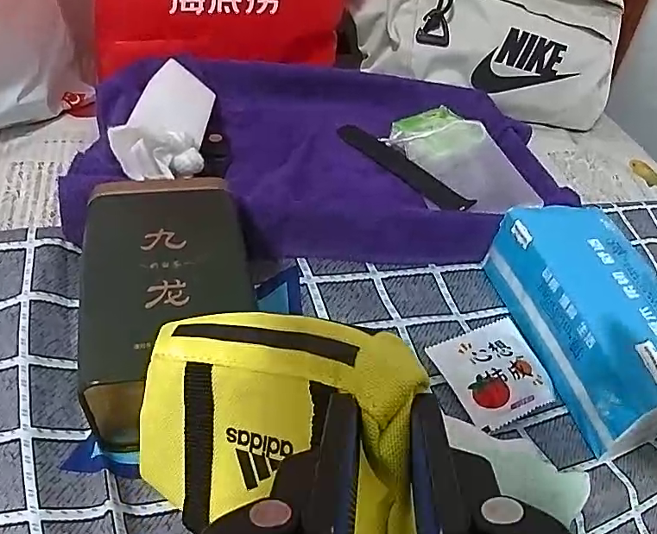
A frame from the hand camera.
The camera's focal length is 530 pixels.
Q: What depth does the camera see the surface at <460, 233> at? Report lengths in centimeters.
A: About 33.7 cm from the camera.
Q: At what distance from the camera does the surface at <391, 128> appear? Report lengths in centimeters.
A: The camera is 43.4 cm from the surface at <391, 128>.
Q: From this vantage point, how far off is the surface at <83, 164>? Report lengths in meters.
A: 0.288 m.
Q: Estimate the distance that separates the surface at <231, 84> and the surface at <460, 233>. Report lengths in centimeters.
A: Approximately 24.3 cm.
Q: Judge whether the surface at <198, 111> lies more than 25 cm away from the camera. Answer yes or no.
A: yes
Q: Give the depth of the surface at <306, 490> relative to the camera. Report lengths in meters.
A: Around 0.087 m.
